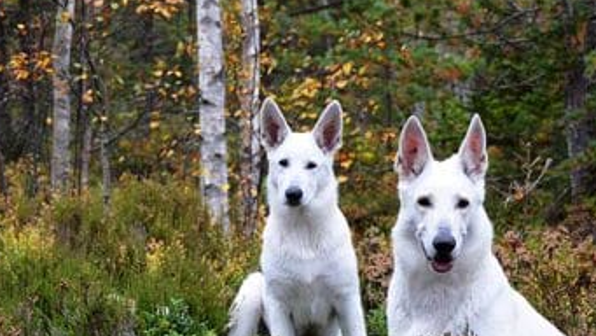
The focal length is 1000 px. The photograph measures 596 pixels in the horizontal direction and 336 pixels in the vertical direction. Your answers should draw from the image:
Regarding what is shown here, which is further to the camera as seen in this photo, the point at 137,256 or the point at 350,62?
the point at 350,62

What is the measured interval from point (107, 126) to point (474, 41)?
4.99 metres

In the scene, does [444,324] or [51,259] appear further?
[51,259]

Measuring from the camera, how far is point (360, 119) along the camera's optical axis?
54.4ft

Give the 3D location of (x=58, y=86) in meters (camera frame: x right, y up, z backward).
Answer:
(-2.66, 0.90, -11.21)

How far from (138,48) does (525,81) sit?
11162 mm

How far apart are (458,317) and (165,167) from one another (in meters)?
12.1

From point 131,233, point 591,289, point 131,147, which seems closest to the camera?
point 591,289

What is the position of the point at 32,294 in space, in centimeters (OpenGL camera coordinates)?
(-177, -85, -665)

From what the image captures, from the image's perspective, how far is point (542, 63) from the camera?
1012 centimetres

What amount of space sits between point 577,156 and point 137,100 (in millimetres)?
7081

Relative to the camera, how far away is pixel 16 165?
1537 centimetres

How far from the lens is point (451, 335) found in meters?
4.88

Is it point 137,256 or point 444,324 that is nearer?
point 444,324

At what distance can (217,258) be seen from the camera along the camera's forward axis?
319 inches

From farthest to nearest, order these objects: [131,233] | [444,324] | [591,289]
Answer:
[131,233]
[591,289]
[444,324]

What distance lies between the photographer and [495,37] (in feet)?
33.3

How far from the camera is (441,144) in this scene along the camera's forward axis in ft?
33.3

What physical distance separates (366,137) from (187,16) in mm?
7863

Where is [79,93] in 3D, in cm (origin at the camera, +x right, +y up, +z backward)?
(-307, 104, -1415)

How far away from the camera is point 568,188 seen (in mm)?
10539

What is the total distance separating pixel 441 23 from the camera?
10762mm

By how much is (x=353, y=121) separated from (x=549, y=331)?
1164 centimetres
